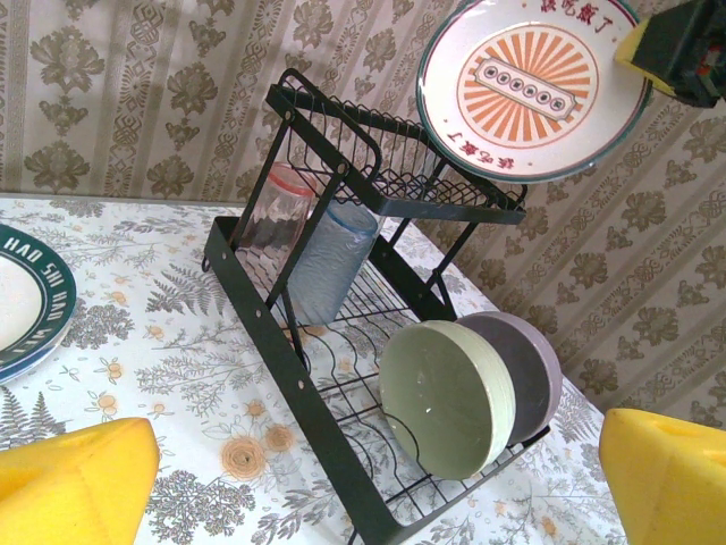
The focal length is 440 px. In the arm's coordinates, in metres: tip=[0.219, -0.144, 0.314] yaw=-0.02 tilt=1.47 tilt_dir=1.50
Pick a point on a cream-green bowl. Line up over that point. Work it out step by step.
Cream-green bowl: at (447, 391)
Where the gripper would land: below the image
Gap right in the image ≈ 0.195 m
Gap up in the image ≈ 0.269 m
Image right, in the arm's axes = (cos(yaw), sin(yaw)) = (cos(-0.02), sin(-0.02)) = (1.000, -0.020)
Image up, in the arm's axes = (-sin(yaw), cos(yaw)) = (0.020, 1.000)
Move = gap right × image right + gap up × image up = 0.195 × (1.000, -0.020) + 0.269 × (0.020, 1.000) = (0.200, 0.265) m
Target = tip + move = (0.219, -0.144) + (0.200, 0.265) = (0.419, 0.121) m
Distance to move = √(0.200² + 0.265²) = 0.332 m
Already lined up (within 0.02 m)? 0.332 ≥ 0.02, so no
